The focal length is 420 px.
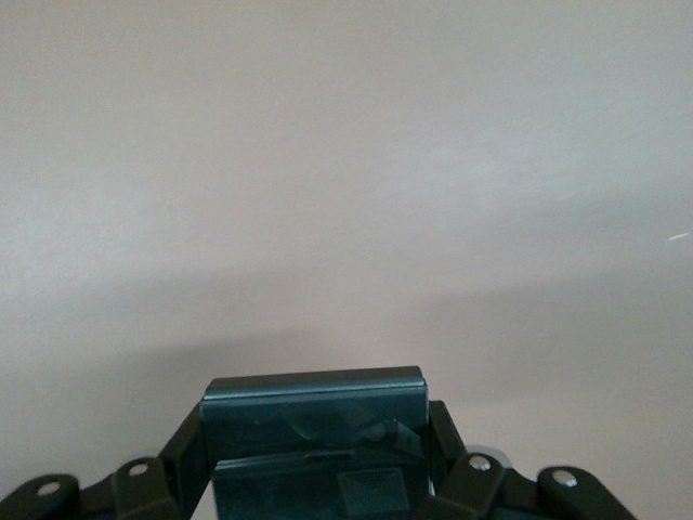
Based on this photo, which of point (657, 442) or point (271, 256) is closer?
point (271, 256)

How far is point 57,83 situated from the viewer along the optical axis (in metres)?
0.304

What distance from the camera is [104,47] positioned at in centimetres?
30.2

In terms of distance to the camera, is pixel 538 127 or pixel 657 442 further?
pixel 657 442

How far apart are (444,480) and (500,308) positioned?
235 mm

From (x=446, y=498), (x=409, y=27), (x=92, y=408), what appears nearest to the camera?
(x=446, y=498)

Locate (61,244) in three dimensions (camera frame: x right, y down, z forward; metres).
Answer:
(-0.218, -0.013, 0.315)

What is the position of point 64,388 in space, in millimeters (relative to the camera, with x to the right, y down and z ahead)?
(-224, 99, 326)

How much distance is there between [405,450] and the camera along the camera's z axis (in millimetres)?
134

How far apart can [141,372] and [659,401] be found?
0.418m

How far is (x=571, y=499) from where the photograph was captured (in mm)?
92

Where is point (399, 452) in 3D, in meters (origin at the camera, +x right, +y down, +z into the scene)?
(0.016, 0.061, 0.134)

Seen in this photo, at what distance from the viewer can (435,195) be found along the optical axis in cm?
32.0

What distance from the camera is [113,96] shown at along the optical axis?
30.6 centimetres

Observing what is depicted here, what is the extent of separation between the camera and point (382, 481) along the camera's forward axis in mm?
135

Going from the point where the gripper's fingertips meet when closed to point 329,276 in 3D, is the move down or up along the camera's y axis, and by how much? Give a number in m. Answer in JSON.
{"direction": "up", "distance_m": 0.048}

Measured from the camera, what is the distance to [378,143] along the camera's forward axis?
12.41 inches

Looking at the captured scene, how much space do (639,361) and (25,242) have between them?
0.489m

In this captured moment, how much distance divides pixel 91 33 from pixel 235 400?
309 millimetres

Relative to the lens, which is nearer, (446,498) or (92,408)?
(446,498)

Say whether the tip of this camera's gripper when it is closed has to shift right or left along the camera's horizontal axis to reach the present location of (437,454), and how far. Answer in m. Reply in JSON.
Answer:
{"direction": "right", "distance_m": 0.038}

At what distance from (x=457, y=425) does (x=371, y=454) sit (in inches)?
8.99

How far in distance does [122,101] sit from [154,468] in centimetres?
28.6

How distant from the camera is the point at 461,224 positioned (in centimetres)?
32.2

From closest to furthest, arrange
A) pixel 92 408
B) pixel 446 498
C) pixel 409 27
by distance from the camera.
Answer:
pixel 446 498, pixel 409 27, pixel 92 408

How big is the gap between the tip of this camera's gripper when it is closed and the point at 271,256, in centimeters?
17.6

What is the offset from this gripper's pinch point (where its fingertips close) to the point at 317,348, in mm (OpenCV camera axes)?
(-14, 8, 164)
